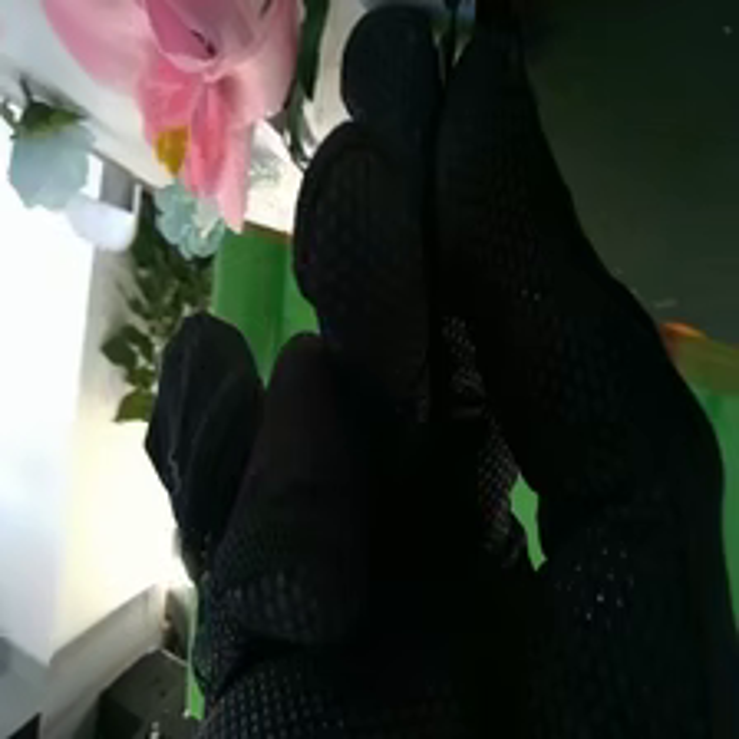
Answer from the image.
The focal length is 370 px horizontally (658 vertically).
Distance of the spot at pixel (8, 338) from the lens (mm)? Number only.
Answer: 2310
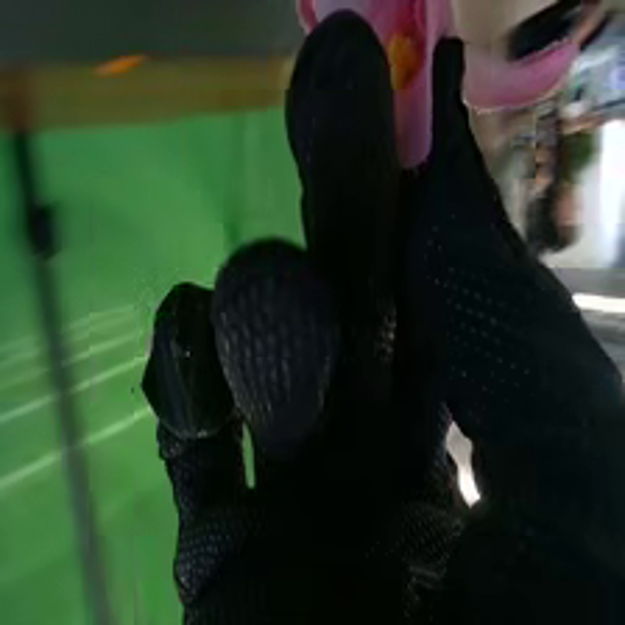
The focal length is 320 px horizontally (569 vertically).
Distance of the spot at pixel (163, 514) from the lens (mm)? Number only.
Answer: 407
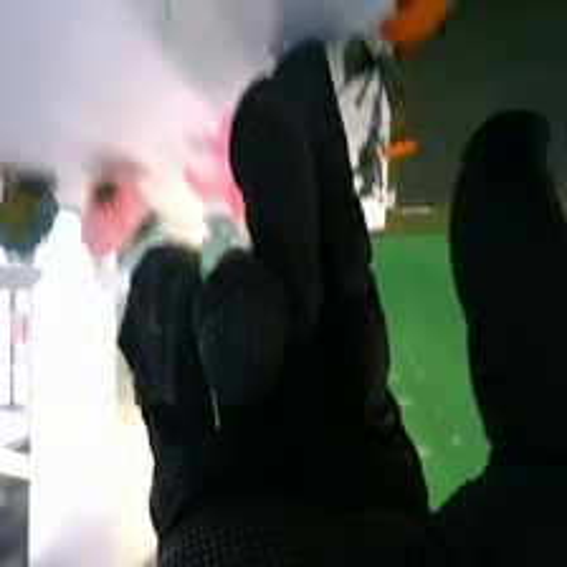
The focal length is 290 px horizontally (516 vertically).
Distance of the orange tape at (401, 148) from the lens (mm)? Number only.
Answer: 161
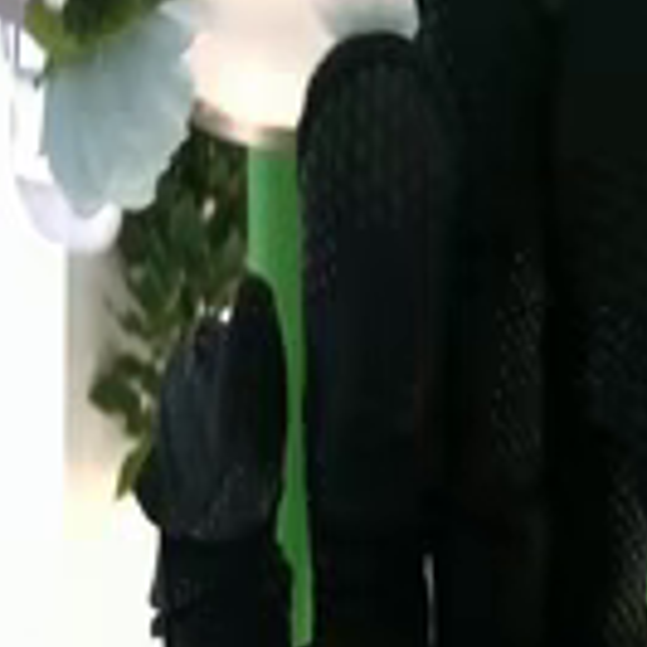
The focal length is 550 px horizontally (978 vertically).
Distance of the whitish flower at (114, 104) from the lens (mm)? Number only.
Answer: 158
